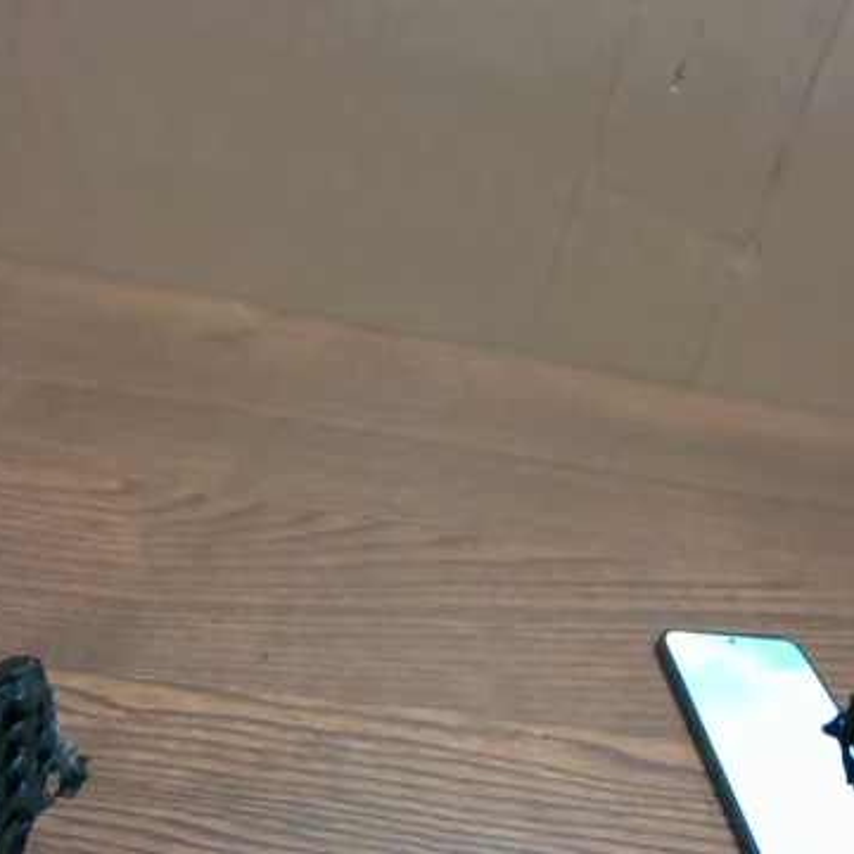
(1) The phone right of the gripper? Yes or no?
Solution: yes
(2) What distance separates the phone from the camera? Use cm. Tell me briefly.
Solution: Looks like 34.4 centimeters.
